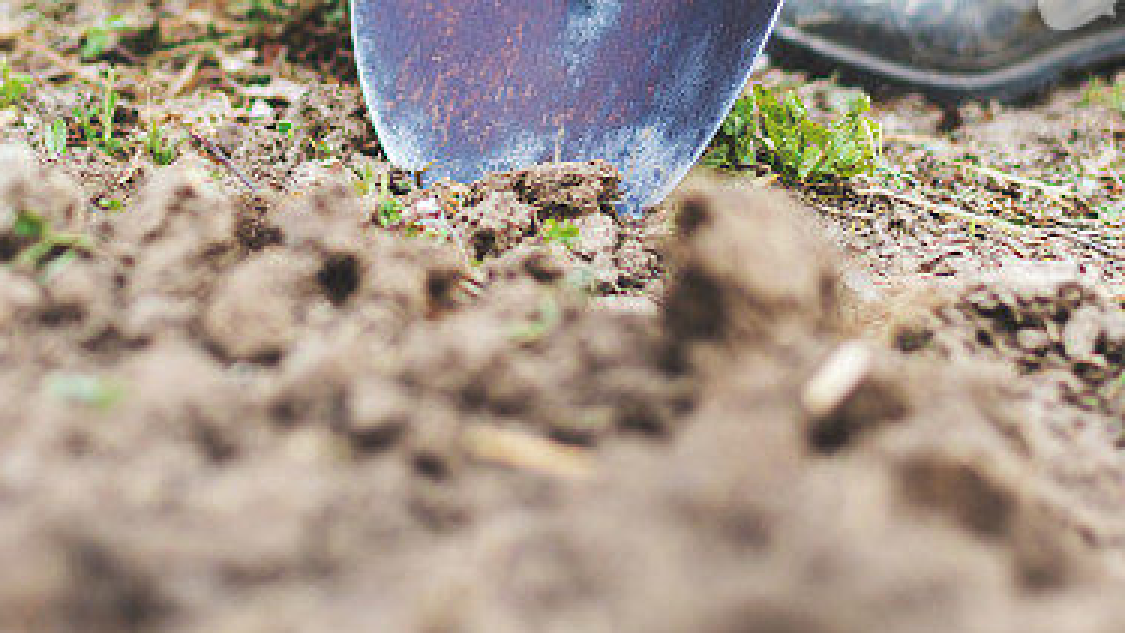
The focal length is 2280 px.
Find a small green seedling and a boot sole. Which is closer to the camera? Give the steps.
Small green seedling: pixel (796, 139), depth ≈ 100.2 cm
Boot sole: pixel (1051, 70), depth ≈ 116.6 cm
Comparison: 100.2 < 116.6
Closer: small green seedling
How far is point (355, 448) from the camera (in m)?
0.716
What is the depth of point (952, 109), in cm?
115.2
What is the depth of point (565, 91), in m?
0.998
